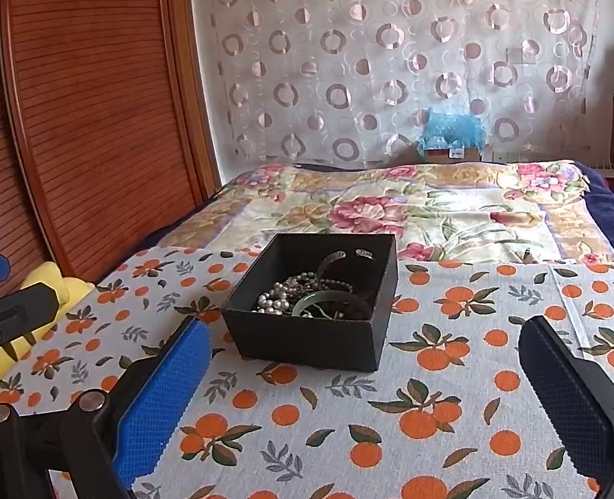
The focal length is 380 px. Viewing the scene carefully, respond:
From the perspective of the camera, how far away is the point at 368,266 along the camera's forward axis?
0.370 m

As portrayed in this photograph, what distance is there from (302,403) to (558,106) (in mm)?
2095

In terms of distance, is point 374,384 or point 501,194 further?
point 501,194

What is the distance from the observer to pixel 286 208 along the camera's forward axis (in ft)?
4.452

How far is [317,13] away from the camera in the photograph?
1834 mm

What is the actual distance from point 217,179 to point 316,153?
72.2cm

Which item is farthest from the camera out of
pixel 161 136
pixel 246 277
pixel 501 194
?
pixel 161 136

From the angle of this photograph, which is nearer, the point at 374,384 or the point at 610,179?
the point at 374,384

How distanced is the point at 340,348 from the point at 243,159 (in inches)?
89.97

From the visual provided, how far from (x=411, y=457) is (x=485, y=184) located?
3.978 feet

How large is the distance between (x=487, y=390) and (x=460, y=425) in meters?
0.037

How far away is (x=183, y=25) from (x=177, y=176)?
1.248 m

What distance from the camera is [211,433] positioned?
0.266 metres

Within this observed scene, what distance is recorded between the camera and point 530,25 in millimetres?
1478

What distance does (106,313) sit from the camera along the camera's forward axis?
0.430 m

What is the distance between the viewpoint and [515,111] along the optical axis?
68.65 inches

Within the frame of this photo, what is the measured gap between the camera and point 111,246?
1.083 m

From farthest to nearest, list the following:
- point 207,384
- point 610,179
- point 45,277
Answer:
point 610,179 → point 45,277 → point 207,384

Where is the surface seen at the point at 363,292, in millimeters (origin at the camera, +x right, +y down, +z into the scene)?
(56, 43, 379)

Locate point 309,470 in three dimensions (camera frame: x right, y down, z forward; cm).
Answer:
(-0.4, 14.9, 22.7)

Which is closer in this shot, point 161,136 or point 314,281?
point 314,281

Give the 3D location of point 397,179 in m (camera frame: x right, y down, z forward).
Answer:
(0.337, -0.264, 1.393)

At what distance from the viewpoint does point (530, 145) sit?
1.792 metres
